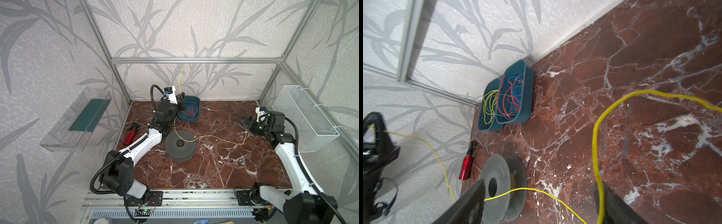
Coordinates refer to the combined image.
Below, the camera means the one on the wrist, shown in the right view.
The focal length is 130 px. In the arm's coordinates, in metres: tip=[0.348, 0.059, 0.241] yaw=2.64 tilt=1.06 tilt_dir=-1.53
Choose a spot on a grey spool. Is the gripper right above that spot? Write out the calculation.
Grey spool: at (499, 186)
Going straight down, the gripper lands at: (615, 172)
Gap right in the picture ~ -0.322 m
Gap up in the picture ~ -0.041 m
Picture right, in the arm's axes = (cos(yaw), sin(yaw)) = (cos(2.64), sin(2.64)) = (-0.877, 0.481)
Picture up, in the arm's axes = (-sin(yaw), cos(yaw)) = (-0.481, -0.877)
Move = gap right * picture right + gap up * picture up = -0.322 * (-0.877, 0.481) + (-0.041) * (-0.481, -0.877) = (0.302, -0.119) m
Target = tip + move = (0.348, 0.059) + (0.302, -0.119) = (0.650, -0.060) m
Length of the move = sqrt(0.302**2 + (-0.119)**2) = 0.325 m
Lined up (within 0.02 m)? 0.325 >= 0.02, so no
